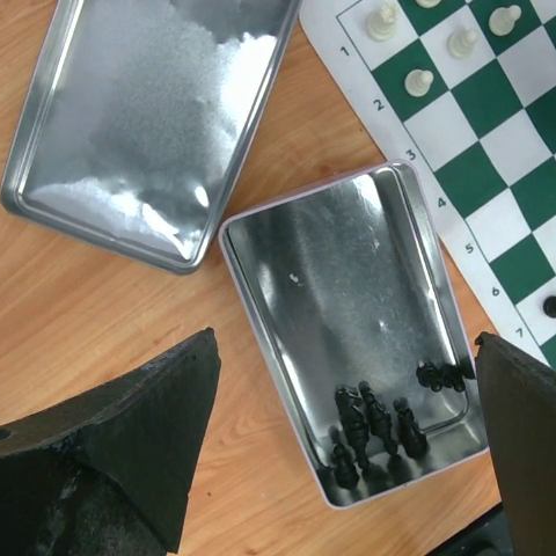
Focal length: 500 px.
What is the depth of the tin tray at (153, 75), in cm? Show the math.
Physical size ≈ 12.4 cm
Edges: (36, 67), (251, 141)
Size in the image = √((251 - 36)² + (141 - 67)²) = 227 px
Distance from the camera = focal length × physical size / size in the image = 500 × 12.4 / 227 = 27.3 cm
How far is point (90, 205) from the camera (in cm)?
29.9
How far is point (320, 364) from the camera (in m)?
0.34
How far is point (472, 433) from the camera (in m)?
0.34
